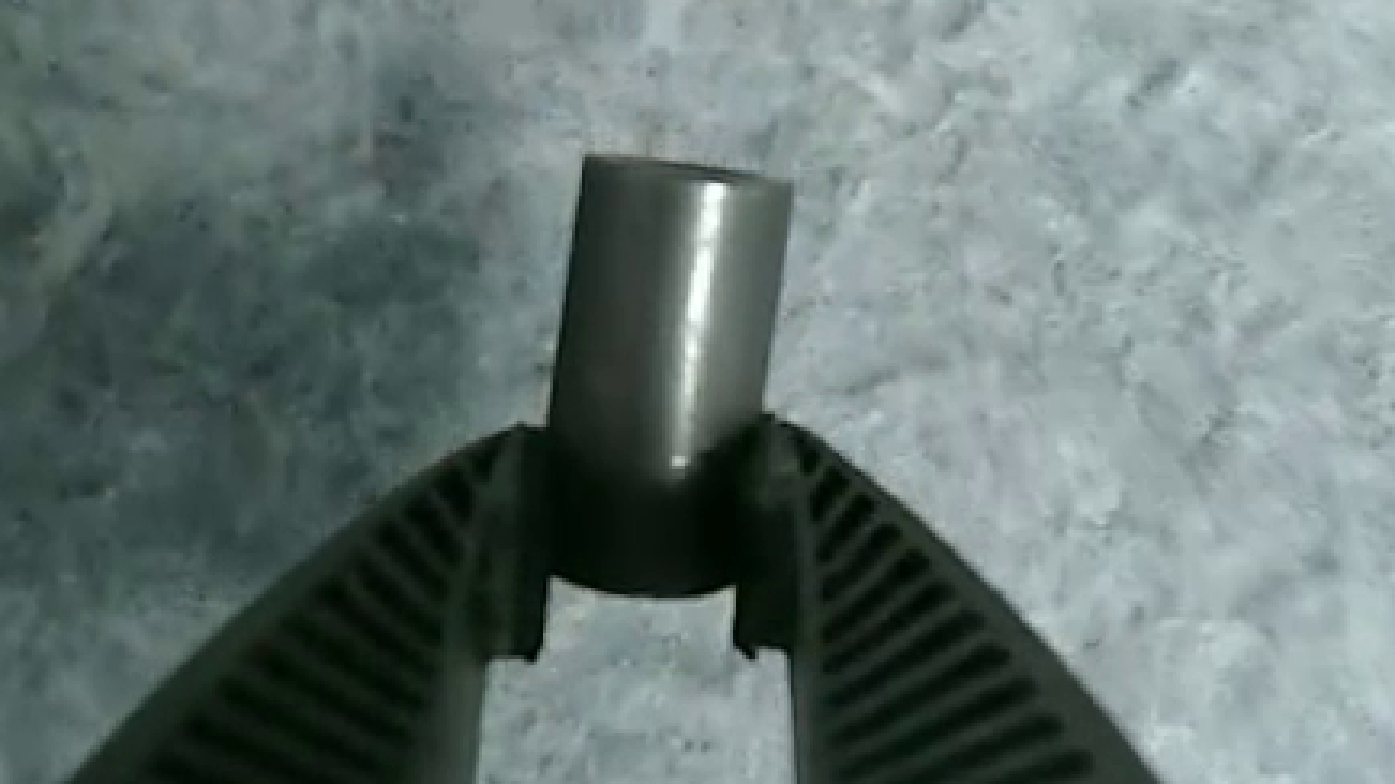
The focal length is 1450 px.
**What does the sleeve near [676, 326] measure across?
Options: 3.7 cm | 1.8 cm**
1.8 cm

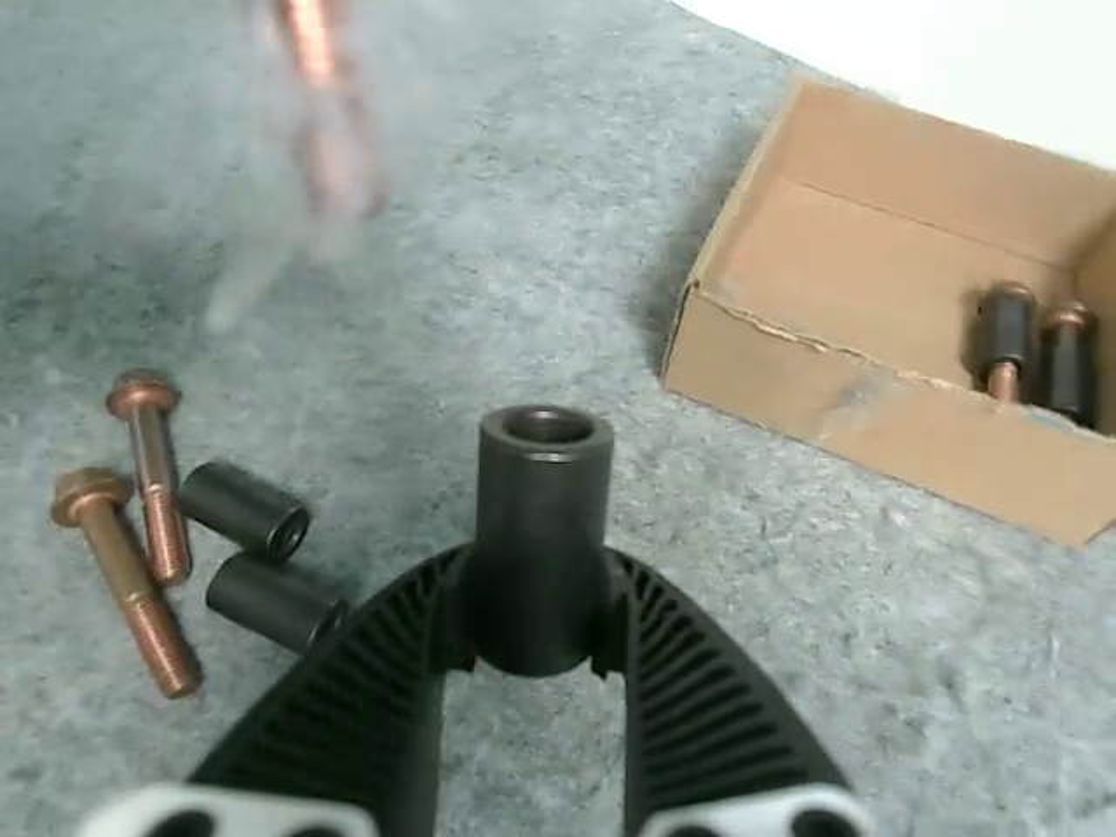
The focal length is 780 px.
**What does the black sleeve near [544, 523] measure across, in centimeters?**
1.7 cm.

